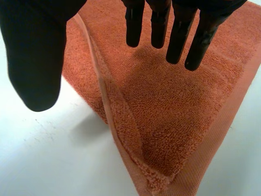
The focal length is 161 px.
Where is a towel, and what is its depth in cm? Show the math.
Pixel: (171, 94)
Edges: (82, 97), (243, 99)
Apparent span = √((243 − 82)² + (99 − 97)²) = 161 px
Actual span ≈ 18.9 cm
Distance from the camera = focal length × actual span / apparent span = 161 × 18.9 / 161 = 18.9 cm
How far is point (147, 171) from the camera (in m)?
0.14
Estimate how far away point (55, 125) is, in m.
0.17
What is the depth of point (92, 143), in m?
0.16
